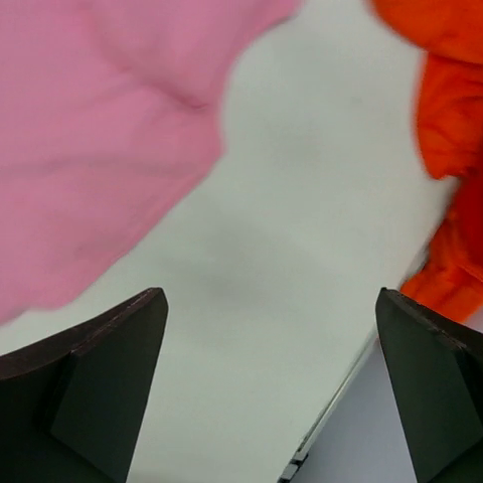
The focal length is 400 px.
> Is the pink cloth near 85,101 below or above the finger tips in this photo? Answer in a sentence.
The pink cloth near 85,101 appears above the finger tips in the photo.
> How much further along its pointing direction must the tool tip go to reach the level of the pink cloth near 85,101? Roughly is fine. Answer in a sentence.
The remaining forward travel before the fingers are even with the pink cloth near 85,101 is 0.19 m.
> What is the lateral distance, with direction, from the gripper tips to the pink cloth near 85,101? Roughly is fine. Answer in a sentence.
Taken left-right from the claw, the pink cloth near 85,101 is located 0.14 m left.
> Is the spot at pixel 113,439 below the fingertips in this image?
Yes.
